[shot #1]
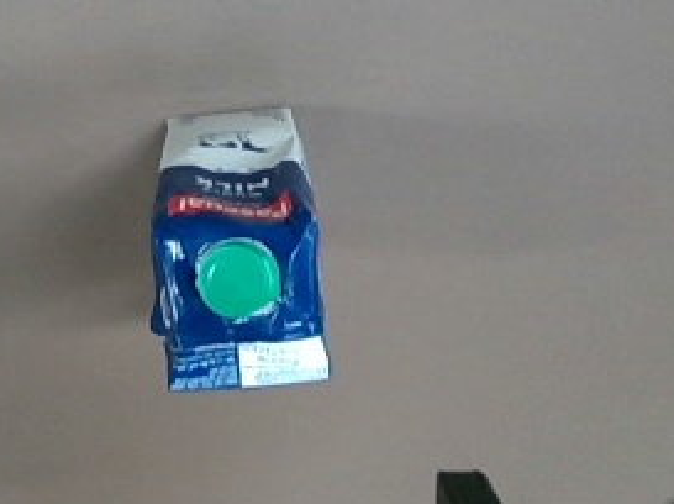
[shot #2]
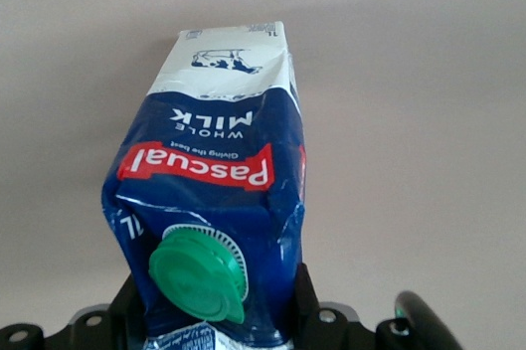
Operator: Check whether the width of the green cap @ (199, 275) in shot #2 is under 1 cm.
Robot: no
